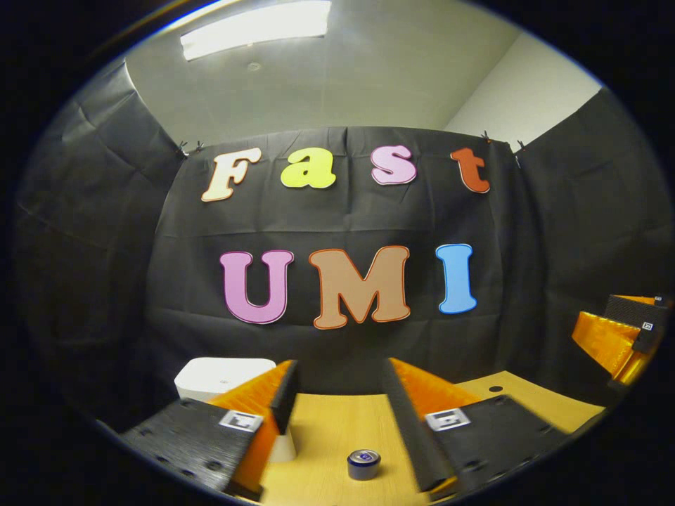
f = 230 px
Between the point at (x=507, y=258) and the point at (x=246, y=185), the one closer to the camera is the point at (x=507, y=258).
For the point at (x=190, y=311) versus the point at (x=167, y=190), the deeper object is the point at (x=167, y=190).
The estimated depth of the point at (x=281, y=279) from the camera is 29.1 in.
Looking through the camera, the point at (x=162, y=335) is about 27.2 in away.
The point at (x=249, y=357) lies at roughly 27.5 in from the camera.
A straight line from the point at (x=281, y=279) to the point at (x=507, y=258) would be 31.6 in long.
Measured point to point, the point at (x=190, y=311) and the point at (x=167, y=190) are 27.0 in apart.
